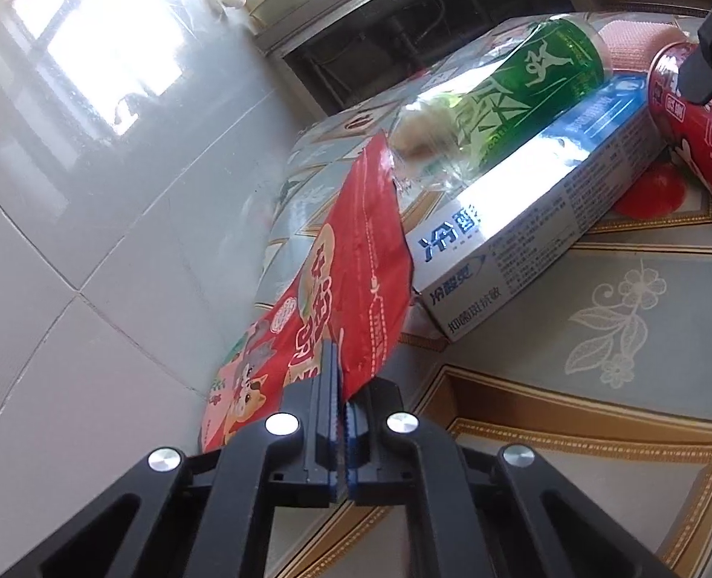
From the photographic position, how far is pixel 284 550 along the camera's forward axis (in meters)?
0.128

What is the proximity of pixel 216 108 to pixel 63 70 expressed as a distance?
0.954ft

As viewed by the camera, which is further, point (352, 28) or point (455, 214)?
point (352, 28)

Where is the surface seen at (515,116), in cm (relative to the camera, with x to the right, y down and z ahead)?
(10.7, -11.0, 20.9)

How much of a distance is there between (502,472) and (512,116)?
0.218 metres

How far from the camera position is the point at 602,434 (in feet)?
0.320

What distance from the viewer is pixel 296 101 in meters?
1.014

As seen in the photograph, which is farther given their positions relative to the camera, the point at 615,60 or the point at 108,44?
the point at 108,44

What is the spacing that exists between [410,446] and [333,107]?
1.434 meters

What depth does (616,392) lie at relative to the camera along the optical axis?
10.3cm

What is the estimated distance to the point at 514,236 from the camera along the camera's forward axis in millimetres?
148

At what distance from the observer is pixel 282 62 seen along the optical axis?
3.319 ft

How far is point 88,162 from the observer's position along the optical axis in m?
0.227

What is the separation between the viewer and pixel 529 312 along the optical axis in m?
0.151

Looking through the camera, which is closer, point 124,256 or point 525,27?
point 124,256

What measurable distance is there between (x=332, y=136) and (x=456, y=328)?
0.467 m

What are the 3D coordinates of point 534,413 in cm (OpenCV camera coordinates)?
(6.5, 4.6, 11.9)
